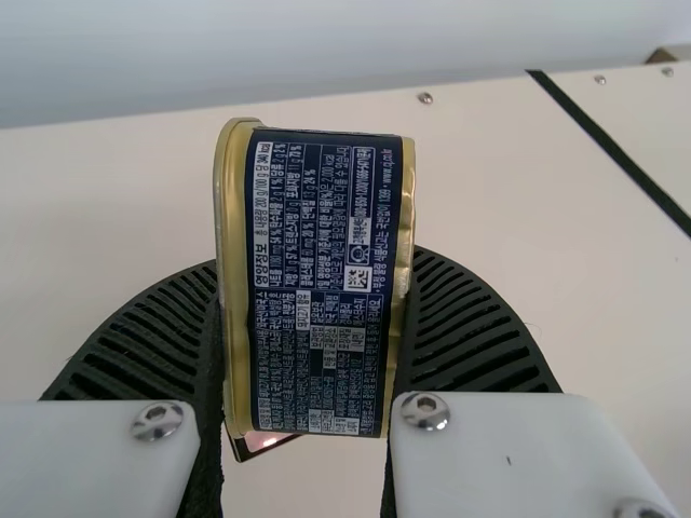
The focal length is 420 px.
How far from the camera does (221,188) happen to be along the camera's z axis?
0.326 feet

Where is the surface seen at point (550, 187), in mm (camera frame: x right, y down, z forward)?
(181, -58, 370)

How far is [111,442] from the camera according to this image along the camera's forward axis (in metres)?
0.062

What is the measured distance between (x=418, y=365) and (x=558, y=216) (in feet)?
1.038

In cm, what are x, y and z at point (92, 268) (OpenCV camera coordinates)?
(-14.2, 0.9, 23.4)

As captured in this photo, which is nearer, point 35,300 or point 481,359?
point 481,359

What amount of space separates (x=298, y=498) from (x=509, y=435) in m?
0.169

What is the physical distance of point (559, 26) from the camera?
1.615ft

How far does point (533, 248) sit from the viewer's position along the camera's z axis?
0.325 metres

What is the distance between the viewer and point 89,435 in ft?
0.207

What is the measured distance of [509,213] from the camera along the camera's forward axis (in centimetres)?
34.0

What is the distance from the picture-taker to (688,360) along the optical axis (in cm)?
30.1

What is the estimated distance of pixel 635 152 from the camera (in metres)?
0.429

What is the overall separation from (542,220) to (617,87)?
278 mm

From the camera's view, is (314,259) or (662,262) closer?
(314,259)

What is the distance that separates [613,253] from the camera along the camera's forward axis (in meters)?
0.344

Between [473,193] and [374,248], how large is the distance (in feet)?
0.863

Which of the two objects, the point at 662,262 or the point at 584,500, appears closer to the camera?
the point at 584,500

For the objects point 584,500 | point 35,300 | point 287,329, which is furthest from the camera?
point 35,300

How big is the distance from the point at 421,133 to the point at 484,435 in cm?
33.6

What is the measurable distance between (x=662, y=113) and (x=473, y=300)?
1.770ft

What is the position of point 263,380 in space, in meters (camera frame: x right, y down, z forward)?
(-0.022, 0.034, 0.112)

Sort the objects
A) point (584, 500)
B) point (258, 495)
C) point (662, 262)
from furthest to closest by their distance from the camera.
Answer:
point (662, 262), point (258, 495), point (584, 500)
